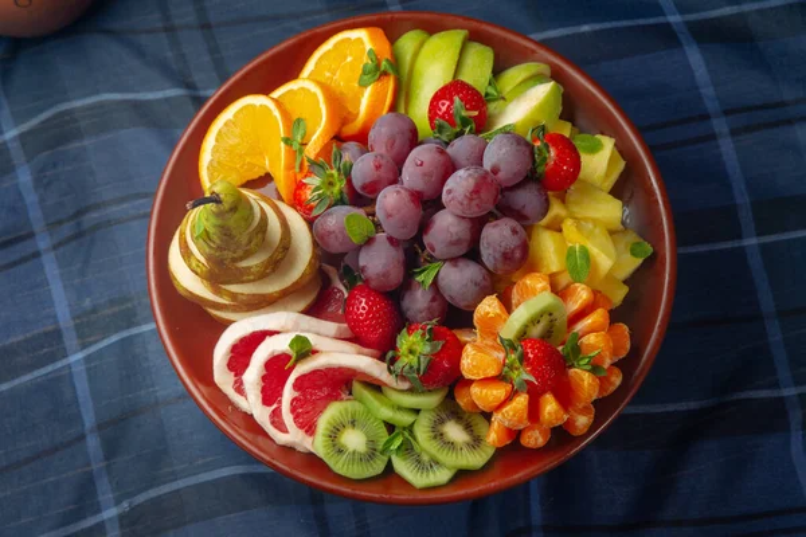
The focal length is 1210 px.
### How far apart are the orange wedge @ (x=347, y=75) and the bunch of red grape @ (x=437, y=215) in real space, point to point? Answer in cm.
12.3

### How far apart are the grapefruit slice @ (x=250, y=340) and the brown ceramic plate @ (x=511, y=459) in real space, point to point? Answer in cm.
16.7

### How far apart are the fruit platter @ (x=410, y=258) and the pear slice @ (x=284, y=271) in real space, point to point? Answer in cm.
7.3

### What's the minimum gripper opening that fits around the bunch of red grape @ (x=437, y=215)? Answer in cm.
12.9

### Find the true width of the orange wedge @ (x=347, y=75). Answer in cm.
6.9

